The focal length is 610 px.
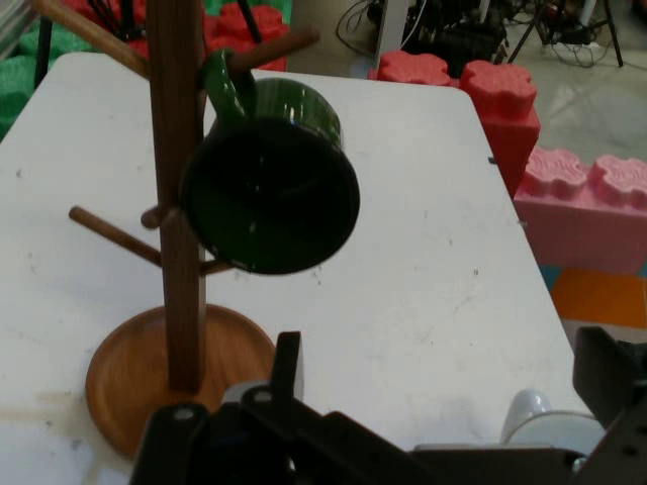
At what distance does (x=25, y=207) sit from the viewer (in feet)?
2.086

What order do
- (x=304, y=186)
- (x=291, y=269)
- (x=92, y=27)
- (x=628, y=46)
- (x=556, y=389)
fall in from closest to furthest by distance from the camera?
(x=92, y=27) → (x=291, y=269) → (x=304, y=186) → (x=556, y=389) → (x=628, y=46)

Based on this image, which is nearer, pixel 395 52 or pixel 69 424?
pixel 69 424

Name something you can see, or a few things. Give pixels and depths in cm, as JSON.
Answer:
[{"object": "green mug", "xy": [274, 192], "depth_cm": 38.5}, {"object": "wooden tree", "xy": [174, 182], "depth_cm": 33.0}]

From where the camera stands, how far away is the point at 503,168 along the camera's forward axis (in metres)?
1.124

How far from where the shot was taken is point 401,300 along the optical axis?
0.589m

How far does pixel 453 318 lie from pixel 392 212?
0.161 meters

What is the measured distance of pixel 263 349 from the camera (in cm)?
50.8

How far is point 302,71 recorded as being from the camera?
7.227 feet

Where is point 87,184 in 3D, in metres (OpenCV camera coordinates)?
(-0.259, -0.064, 0.675)

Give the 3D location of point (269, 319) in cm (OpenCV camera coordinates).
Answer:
(-4.9, 7.1, 55.6)

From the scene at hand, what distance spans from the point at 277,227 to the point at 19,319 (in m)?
0.296

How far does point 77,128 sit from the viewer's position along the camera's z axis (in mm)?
752

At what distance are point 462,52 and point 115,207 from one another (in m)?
1.791

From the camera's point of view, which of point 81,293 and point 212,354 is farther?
point 81,293

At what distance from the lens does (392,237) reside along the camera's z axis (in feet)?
2.157

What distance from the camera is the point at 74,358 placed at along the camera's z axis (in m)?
0.505

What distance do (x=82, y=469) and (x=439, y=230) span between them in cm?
41.9
